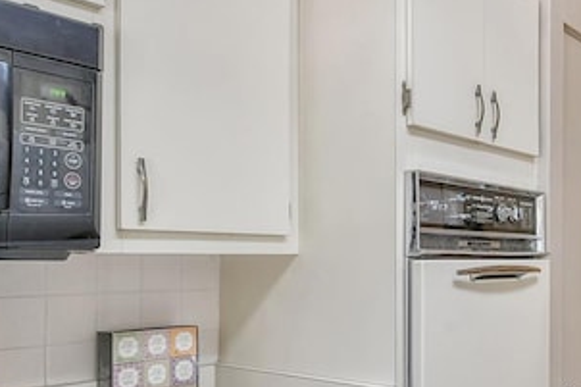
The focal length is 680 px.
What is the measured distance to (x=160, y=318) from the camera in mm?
1775

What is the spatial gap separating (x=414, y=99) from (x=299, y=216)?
404 mm

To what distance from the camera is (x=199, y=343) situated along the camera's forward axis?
1.81 metres

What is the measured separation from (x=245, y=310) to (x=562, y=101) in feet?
3.60

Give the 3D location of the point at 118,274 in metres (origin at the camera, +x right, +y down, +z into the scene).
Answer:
(-0.41, 0.20, 1.71)

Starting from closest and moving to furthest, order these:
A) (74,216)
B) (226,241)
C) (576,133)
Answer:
(74,216) < (226,241) < (576,133)

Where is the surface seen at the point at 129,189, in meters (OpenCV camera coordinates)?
(-0.30, 0.00, 1.39)

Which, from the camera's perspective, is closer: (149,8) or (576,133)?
(149,8)

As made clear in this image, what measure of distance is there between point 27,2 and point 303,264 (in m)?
0.77

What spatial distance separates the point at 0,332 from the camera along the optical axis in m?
1.50

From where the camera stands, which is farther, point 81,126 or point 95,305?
point 95,305

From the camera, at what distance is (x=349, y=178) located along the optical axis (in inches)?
61.9

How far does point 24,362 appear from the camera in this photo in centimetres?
153

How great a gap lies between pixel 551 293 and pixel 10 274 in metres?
1.36

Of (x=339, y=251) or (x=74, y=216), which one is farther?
(x=339, y=251)

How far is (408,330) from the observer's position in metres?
1.43

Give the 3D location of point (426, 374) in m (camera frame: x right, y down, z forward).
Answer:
(0.29, 0.39, 1.41)

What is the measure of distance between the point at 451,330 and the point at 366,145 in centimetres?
46

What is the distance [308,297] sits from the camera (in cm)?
163

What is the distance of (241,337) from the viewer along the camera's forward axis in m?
1.81

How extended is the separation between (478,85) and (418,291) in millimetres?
565

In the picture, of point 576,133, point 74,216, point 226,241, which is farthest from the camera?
point 576,133

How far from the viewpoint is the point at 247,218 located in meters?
1.57
